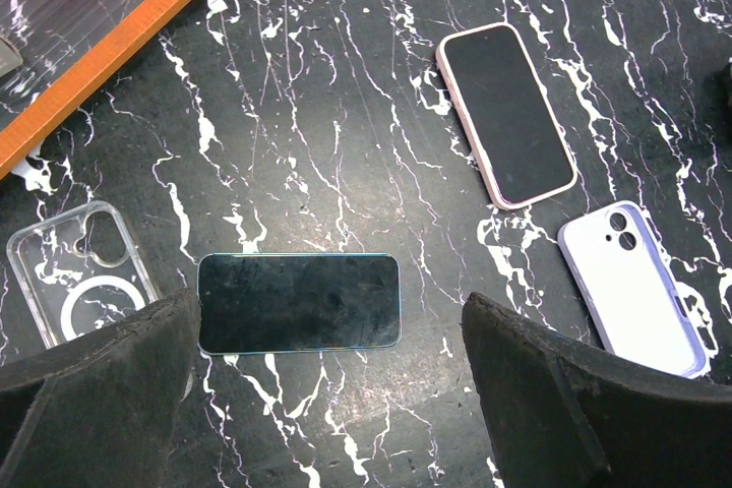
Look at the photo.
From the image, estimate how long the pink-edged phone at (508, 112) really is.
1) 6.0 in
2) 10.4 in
1

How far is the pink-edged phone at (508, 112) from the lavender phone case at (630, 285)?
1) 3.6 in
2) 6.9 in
2

